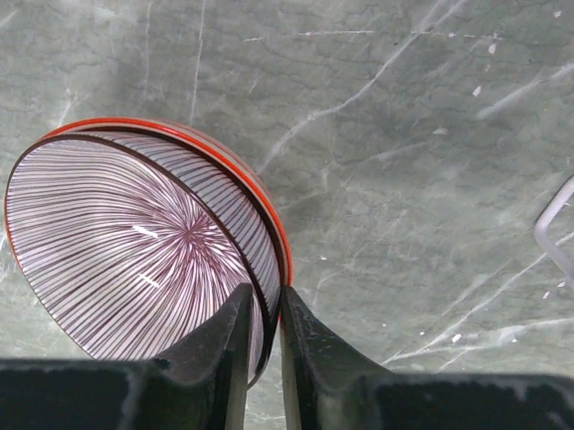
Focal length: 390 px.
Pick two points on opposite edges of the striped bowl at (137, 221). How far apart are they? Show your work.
Physical span ~ 11.2 cm
Edges: (5, 219), (290, 266)
Apparent span = sqrt((290 - 5)**2 + (266 - 219)**2) = 289 px
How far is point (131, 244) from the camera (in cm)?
17.6
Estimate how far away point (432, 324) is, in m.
0.23
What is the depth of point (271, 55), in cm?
16.2
